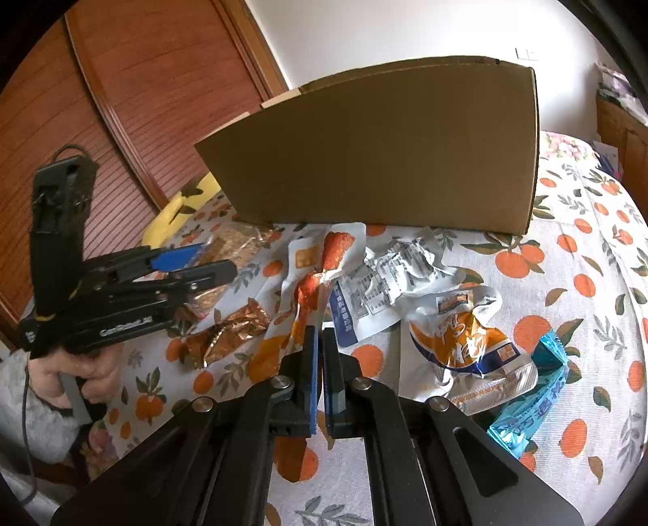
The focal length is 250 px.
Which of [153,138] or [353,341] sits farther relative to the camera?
[153,138]

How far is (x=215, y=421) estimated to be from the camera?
6.2 cm

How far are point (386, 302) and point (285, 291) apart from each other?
3.04 inches

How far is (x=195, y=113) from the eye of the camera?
71.5cm

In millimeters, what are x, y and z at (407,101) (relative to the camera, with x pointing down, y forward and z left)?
(-96, 114, -52)

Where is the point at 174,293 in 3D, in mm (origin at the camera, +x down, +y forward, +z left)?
(16, 135, 88)

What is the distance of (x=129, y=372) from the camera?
191 mm

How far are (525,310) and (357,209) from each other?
15.1 cm

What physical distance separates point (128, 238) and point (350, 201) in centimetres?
77.6

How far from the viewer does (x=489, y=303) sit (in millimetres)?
113

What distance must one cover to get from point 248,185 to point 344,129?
0.130m

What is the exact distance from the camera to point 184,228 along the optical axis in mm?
398

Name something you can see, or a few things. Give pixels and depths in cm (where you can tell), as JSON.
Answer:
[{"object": "orange-print tablecloth", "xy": [568, 275]}, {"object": "orange pouch", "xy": [308, 295], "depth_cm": 16.0}]

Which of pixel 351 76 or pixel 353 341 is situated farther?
pixel 351 76

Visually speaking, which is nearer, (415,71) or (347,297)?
(415,71)

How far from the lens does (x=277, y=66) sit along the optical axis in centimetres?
158.6

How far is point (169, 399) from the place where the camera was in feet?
0.503

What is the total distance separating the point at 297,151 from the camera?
7.10 inches
